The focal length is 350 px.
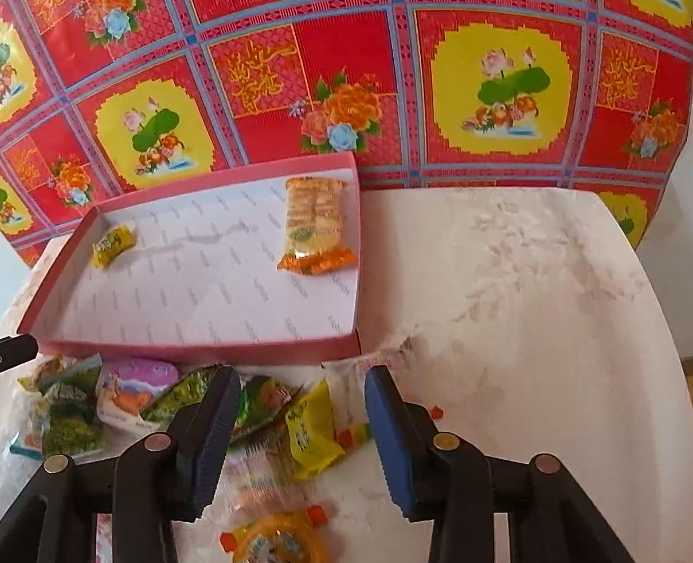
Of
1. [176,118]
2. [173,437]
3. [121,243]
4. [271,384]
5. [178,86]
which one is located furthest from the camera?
[121,243]

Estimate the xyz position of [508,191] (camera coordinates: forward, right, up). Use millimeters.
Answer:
(269, 138, 75)

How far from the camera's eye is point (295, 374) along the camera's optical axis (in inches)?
7.51

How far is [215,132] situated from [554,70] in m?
0.277

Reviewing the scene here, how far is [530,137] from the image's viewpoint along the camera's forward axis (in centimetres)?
24.5

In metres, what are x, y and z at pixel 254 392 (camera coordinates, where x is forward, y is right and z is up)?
(0.161, -0.044, -0.054)

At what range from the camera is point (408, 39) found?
0.198 m

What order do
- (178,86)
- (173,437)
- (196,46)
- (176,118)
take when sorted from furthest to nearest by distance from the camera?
(176,118)
(178,86)
(196,46)
(173,437)

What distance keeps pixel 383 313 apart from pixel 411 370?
0.137 ft

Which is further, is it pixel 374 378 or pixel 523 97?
pixel 523 97

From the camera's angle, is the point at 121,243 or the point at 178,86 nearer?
the point at 178,86

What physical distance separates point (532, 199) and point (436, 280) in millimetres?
122

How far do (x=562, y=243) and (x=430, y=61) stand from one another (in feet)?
0.519

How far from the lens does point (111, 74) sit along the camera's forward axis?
0.679 feet

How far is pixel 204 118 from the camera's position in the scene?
25.0 centimetres

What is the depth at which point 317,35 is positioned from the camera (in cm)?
20.0

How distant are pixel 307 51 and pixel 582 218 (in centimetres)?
24.3

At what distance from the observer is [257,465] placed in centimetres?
14.1

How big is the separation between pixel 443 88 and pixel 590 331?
7.52 inches

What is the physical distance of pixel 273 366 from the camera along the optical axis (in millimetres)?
194

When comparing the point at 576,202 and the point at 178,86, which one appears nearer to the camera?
the point at 178,86

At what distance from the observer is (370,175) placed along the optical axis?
292 mm

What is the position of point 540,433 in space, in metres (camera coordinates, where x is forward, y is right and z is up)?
(0.147, 0.100, -0.075)
